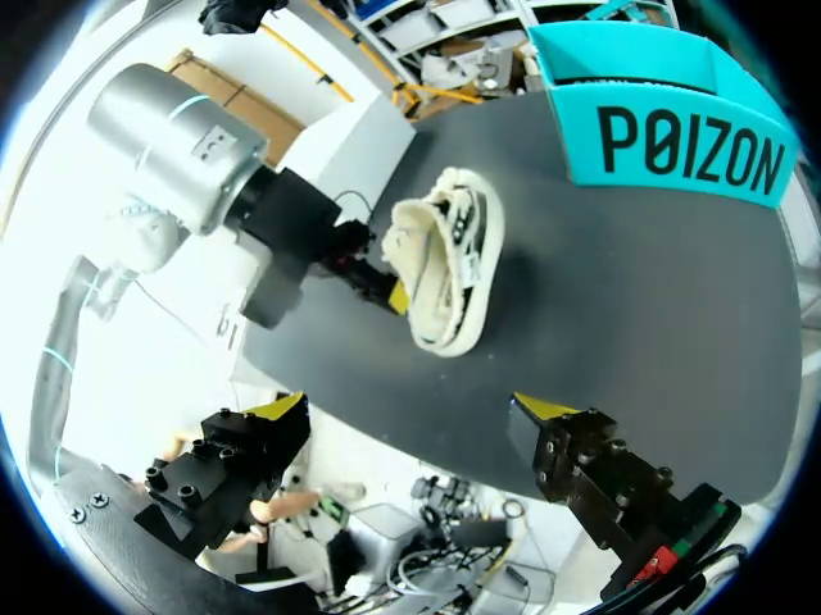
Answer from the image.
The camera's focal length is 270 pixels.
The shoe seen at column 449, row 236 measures 0.136 m across.
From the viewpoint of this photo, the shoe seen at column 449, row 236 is 0.256 m away.
